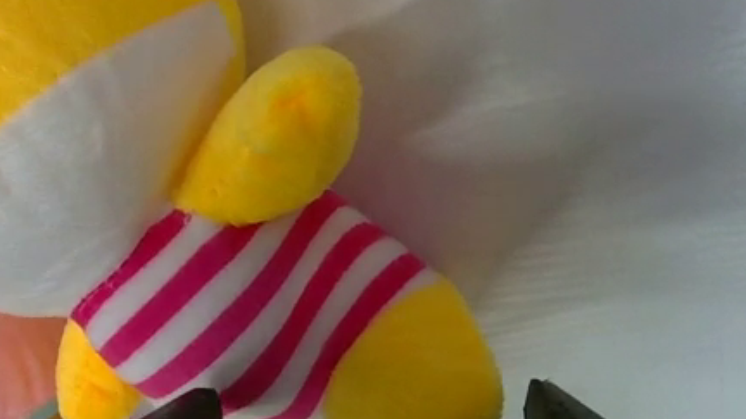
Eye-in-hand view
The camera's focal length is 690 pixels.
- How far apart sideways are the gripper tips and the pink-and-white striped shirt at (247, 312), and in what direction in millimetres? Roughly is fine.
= left 26
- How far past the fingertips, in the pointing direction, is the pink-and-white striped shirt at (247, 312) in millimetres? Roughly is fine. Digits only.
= 12
